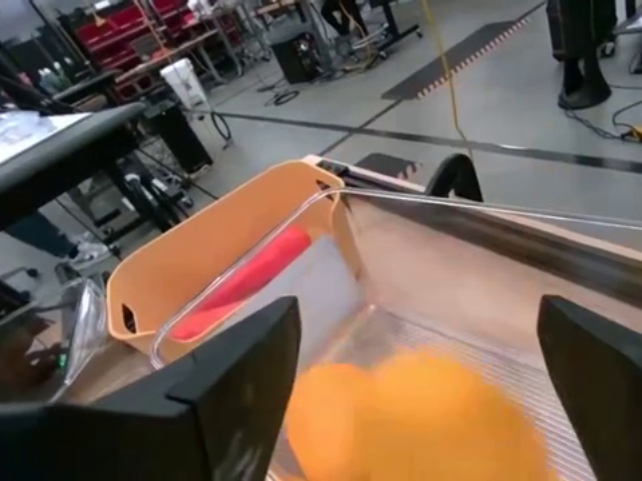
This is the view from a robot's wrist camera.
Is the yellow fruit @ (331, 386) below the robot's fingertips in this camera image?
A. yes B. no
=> A
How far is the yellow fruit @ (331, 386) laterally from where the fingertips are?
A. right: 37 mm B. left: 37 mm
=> B
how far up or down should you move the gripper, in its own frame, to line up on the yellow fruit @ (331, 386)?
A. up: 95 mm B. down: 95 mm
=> B
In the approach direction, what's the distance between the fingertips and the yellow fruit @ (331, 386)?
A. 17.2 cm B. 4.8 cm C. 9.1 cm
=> C
